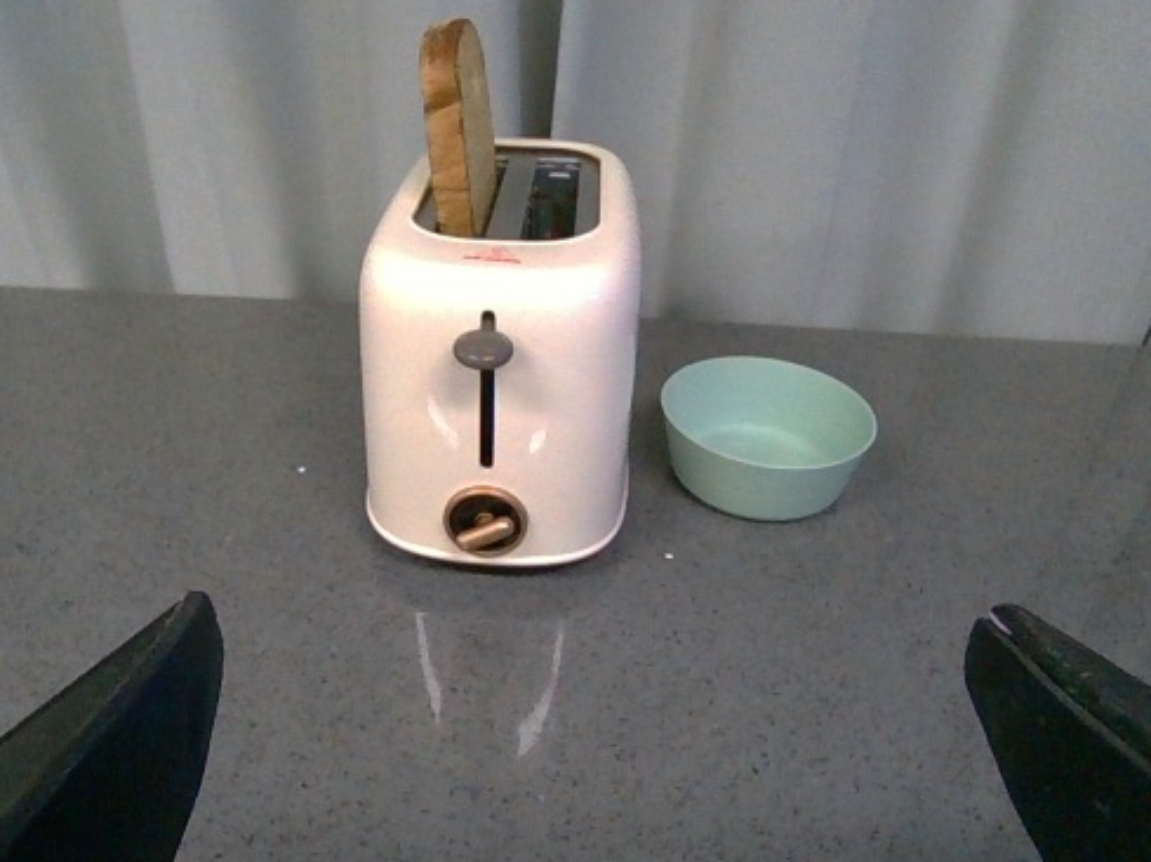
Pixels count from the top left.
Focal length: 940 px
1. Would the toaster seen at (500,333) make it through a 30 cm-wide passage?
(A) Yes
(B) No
(A) Yes
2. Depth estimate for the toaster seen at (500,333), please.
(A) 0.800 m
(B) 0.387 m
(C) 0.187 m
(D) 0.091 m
(B) 0.387 m
